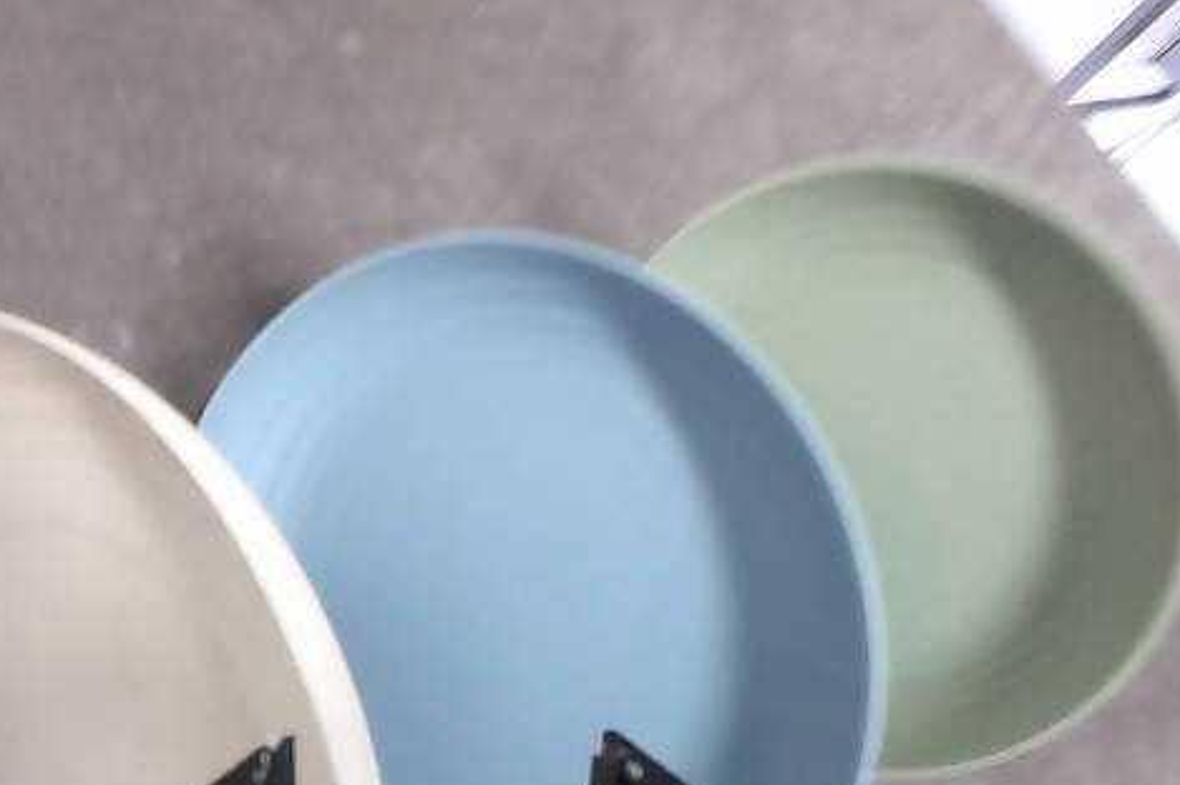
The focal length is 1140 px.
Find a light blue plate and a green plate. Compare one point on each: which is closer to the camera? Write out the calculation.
Light blue plate: at (564, 517), depth ≈ 29.7 cm
Green plate: at (1000, 396), depth ≈ 36.2 cm
Depths: 29.7 < 36.2
Closer to the camera: light blue plate
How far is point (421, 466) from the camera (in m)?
0.32
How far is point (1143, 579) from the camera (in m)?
0.33
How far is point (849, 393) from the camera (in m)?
0.39
